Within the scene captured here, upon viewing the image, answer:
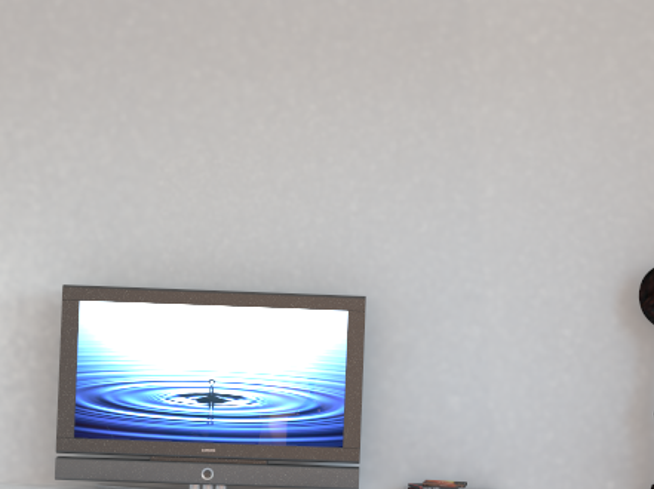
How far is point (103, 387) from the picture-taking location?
5.88 metres

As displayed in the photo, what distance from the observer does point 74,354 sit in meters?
5.89

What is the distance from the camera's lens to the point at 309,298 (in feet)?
19.4

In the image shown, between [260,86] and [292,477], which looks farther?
[260,86]

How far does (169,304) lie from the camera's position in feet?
19.4

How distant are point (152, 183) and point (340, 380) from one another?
4.23ft

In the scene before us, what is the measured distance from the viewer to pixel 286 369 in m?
5.88

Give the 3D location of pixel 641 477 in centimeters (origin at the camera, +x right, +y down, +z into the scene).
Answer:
(147, 109, 607)

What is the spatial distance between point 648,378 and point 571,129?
48.3 inches

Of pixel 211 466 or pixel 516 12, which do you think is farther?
pixel 516 12

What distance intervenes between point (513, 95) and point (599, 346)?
1245 mm

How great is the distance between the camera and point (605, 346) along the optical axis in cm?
612

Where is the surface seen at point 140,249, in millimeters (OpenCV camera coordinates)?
(-869, 27, 6169)

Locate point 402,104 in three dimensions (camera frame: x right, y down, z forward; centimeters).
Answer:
(36, -65, 621)

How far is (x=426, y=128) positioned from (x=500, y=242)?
0.64 metres

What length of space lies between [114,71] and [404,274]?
5.41ft

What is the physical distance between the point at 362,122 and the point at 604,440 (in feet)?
6.15

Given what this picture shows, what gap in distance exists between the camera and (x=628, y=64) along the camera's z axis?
6.21 meters

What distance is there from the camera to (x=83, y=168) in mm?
6197

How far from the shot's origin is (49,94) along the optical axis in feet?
20.4
